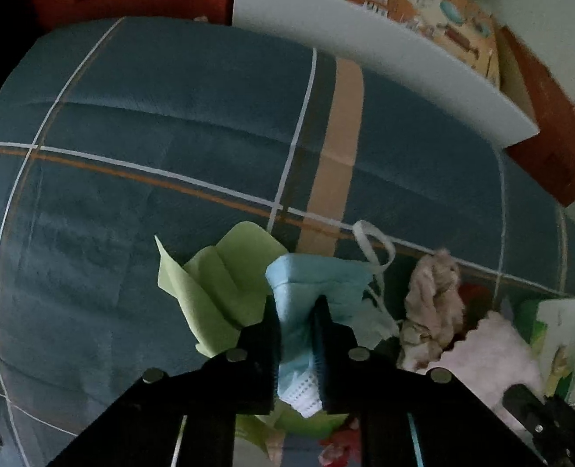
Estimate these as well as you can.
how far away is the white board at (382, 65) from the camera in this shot 22.7 cm
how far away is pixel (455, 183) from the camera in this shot 21.1 cm
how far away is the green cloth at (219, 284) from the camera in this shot 15.1 cm
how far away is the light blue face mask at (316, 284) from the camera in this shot 11.3 cm
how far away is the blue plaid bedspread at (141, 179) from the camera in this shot 15.0 cm
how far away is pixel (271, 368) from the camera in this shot 7.2 cm
